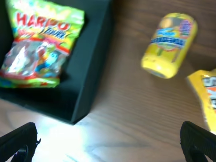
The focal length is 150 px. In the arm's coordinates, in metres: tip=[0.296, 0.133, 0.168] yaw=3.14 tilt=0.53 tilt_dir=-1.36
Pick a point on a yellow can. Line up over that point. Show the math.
Yellow can: pixel (170, 44)
Where the gripper would land: (118, 106)
Error right in the image ≈ 0.078 m
Error up in the image ≈ 0.097 m
Image right, in the arm's axes = (cos(yaw), sin(yaw)) = (cos(3.14), sin(3.14)) = (-1.000, 0.002)
Image up, in the arm's axes = (-sin(yaw), cos(yaw)) = (-0.002, -1.000)
Move = error right * image right + error up * image up = 0.078 * (-1.000, 0.002) + 0.097 * (-0.002, -1.000) = (-0.078, -0.097) m
Goal = tip + move = (0.296, 0.133) + (-0.078, -0.097) = (0.218, 0.036) m
Distance to move = sqrt((-0.078)^2 + (-0.097)^2) = 0.124 m
Lined up to begin with (within 0.02 m)? 0.124 >= 0.02, so no
